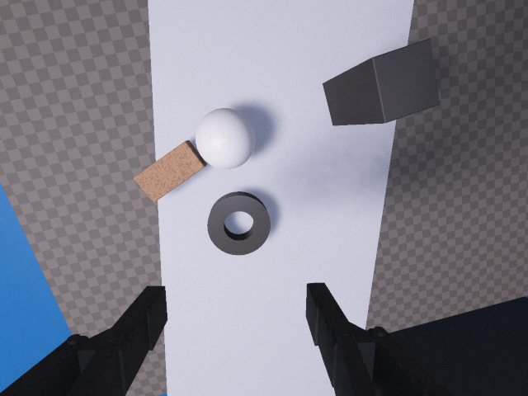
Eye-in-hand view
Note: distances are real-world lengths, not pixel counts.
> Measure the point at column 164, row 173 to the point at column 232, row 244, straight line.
4 inches
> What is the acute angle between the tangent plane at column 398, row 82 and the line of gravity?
90°
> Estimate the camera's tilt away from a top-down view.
15°
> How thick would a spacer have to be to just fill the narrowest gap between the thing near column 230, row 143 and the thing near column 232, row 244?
1 inch
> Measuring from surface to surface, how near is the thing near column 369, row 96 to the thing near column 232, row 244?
4 inches
